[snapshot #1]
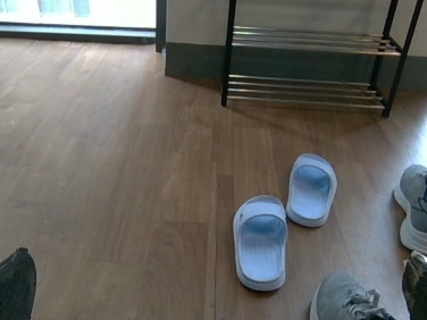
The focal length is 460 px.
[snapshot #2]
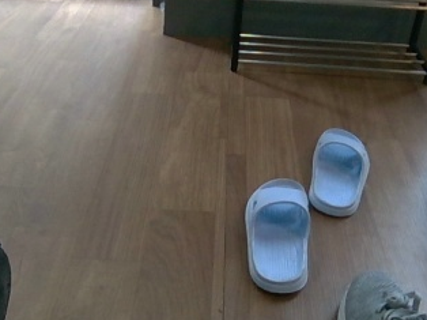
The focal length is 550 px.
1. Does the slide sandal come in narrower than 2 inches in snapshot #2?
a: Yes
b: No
b
